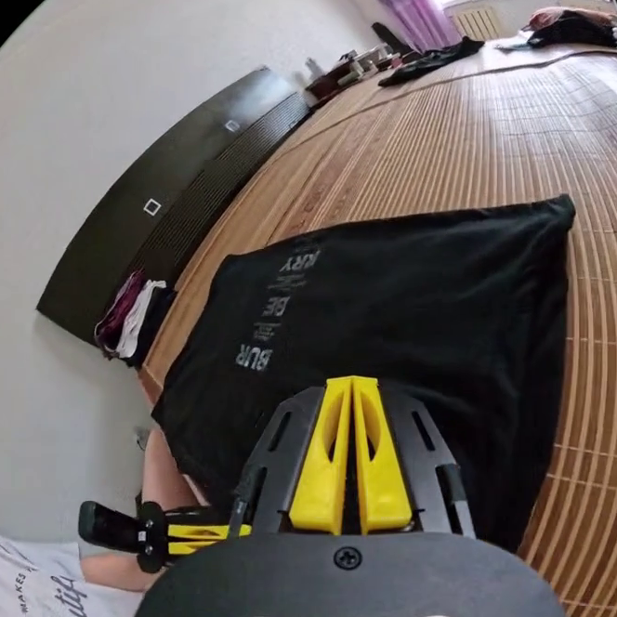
Estimate the distance from the camera to the black t-shirt @ x=410, y=328. -> 10.7 inches or so.
Straight-line distance, the black t-shirt @ x=410, y=328 to the dark headboard @ x=177, y=208? -> Just about 74.8 inches.
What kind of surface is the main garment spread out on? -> A slatted, bamboo-like mat
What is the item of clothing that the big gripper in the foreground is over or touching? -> A black shirt
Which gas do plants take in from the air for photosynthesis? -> Carbon dioxide
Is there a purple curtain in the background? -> Yes, there is
